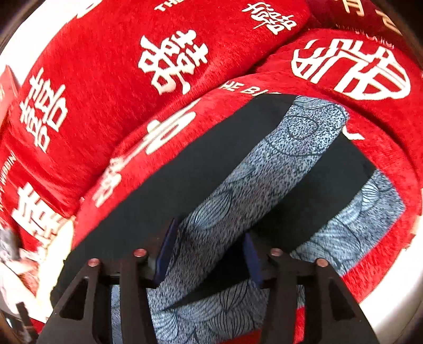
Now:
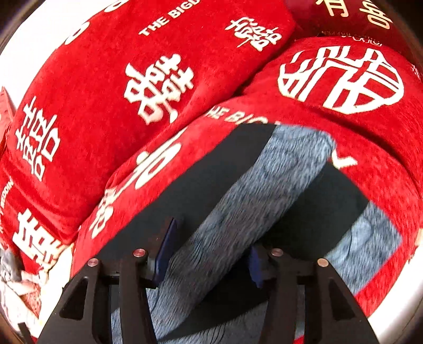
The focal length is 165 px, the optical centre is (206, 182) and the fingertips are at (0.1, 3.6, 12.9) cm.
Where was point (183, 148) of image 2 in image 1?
[198, 115]
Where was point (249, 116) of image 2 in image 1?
[264, 90]
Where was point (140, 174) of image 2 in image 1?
[152, 141]
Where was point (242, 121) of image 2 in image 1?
[258, 94]
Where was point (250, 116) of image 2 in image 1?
[265, 90]
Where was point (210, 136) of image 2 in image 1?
[226, 105]
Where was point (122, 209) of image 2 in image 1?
[132, 174]
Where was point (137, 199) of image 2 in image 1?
[149, 164]
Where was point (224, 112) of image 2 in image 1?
[239, 86]
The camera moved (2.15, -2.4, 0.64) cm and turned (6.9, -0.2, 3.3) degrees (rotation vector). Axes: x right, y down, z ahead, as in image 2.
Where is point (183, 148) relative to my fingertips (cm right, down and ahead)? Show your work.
In image 1: (198, 115)
Lens distortion: small
With the camera's turn undone = (198, 115) rotated by (-6.9, 0.2, -3.3) degrees = (196, 138)
Parallax in x = 196 - 183 = 13 px
Pixels from centre = 196 - 206 = -10 px
Depth = (focal length * move right - pixels from centre * move ahead) / parallax = (165 * 2.15 - (-10) * 0.64) / 13 = (354.75 - (-6.4)) / 13 = 361.15 / 13 = 27.8 cm
Right of the camera = (x - centre x) * depth / focal length = (183 - 206) * 27.8 / 165 = -3.9 cm
Down from the camera = (y - centre y) * depth / focal length = (148 - 182) * 27.8 / 165 = -5.7 cm
Offset = (right, down, depth) - fingertips = (-3.9, -5.7, 27.8) - (0.1, 3.6, 12.9) = (-4.0, -9.3, 14.9) cm
Between the fingers? no
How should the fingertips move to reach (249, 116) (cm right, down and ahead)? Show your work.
In image 1: (264, 90)
Lens distortion: too large to triangulate
Estimated depth: about 24.1 cm
Right of the camera: about 6.7 cm
Down from the camera: about -10.5 cm
Offset = (right, down, depth) - fingertips = (6.7, -10.5, 24.1) - (0.1, 3.6, 12.9) = (6.6, -14.1, 11.2) cm
Between the fingers? no
